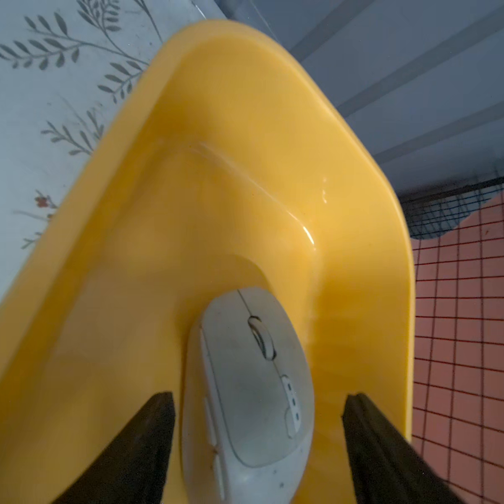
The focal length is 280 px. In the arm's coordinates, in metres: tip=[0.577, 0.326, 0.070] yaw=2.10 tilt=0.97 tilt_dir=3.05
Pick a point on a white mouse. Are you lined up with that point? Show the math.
White mouse: pixel (251, 349)
Where the gripper would land if lowered vertically: (240, 400)
Gap right in the image ≈ 0.005 m
Gap up in the image ≈ 0.017 m
Image right, in the arm's axes = (cos(yaw), sin(yaw)) = (cos(2.10), sin(2.10)) = (-0.505, 0.863)
Image up, in the arm's axes = (-sin(yaw), cos(yaw)) = (-0.863, -0.505)
Move = gap right × image right + gap up × image up = 0.005 × (-0.505, 0.863) + 0.017 × (-0.863, -0.505) = (-0.017, -0.004) m
Goal = tip + move = (0.577, 0.326) + (-0.017, -0.004) = (0.560, 0.322) m
Distance to move = √((-0.017)² + (-0.004)²) = 0.017 m
Lined up (within 0.02 m)? 0.017 < 0.02, so yes
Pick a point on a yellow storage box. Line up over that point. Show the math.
Yellow storage box: pixel (221, 195)
Where the gripper would land if lowered vertically: (240, 400)
Gap right in the image ≈ 0.003 m
Gap up in the image ≈ 0.087 m
Image right, in the arm's axes = (cos(yaw), sin(yaw)) = (cos(2.10), sin(2.10)) = (-0.505, 0.863)
Image up, in the arm's axes = (-sin(yaw), cos(yaw)) = (-0.863, -0.505)
Move = gap right × image right + gap up × image up = 0.003 × (-0.505, 0.863) + 0.087 × (-0.863, -0.505) = (-0.077, -0.041) m
Goal = tip + move = (0.577, 0.326) + (-0.077, -0.041) = (0.500, 0.285) m
Distance to move = √((-0.077)² + (-0.041)²) = 0.087 m
Lined up to begin with (within 0.02 m)? 0.087 ≥ 0.02, so no
